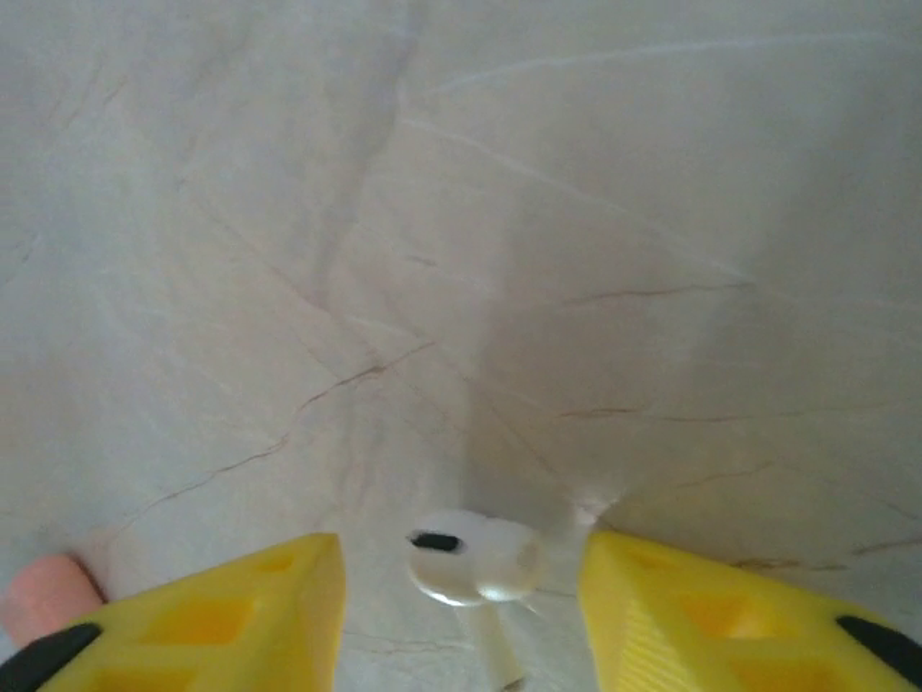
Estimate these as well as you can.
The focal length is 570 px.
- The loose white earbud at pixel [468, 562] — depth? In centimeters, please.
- Roughly 9.1 centimetres.
